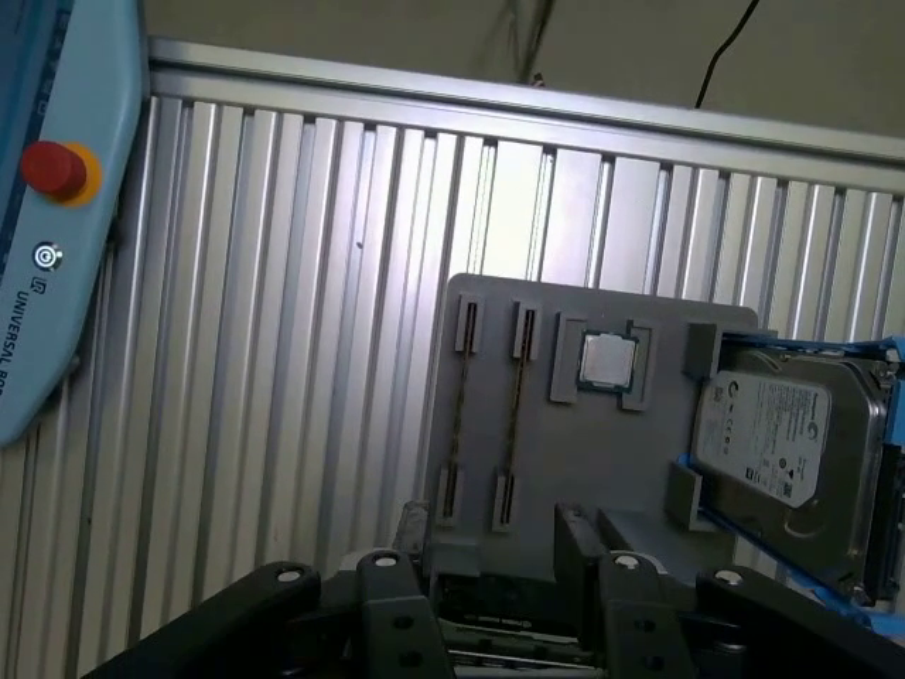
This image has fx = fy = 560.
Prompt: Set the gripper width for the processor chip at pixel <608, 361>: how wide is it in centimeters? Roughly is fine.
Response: approximately 3 cm

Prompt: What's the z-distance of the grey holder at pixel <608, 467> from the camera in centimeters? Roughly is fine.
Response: approximately 37 cm

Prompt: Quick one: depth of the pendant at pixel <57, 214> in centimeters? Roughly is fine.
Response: approximately 32 cm

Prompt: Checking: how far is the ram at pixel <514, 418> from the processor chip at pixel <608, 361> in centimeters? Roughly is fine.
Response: approximately 7 cm

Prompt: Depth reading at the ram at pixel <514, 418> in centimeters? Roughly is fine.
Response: approximately 36 cm

